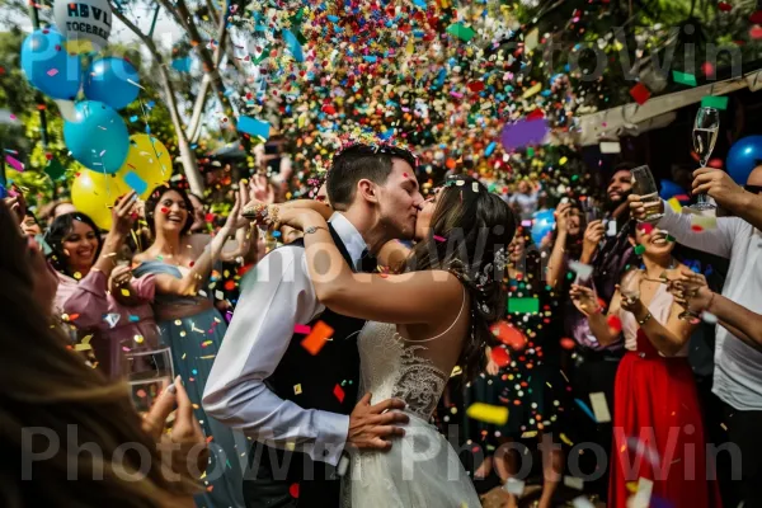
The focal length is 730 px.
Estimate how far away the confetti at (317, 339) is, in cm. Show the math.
Edges: (328, 324), (306, 350)
Actual size: about 9.7 cm
Size in pixels = sqrt((328 - 306)^2 + (350 - 324)^2) = 34 px
Distance = focal length * actual size / size in pixels = 730 * 9.7 / 34 = 208.3 cm
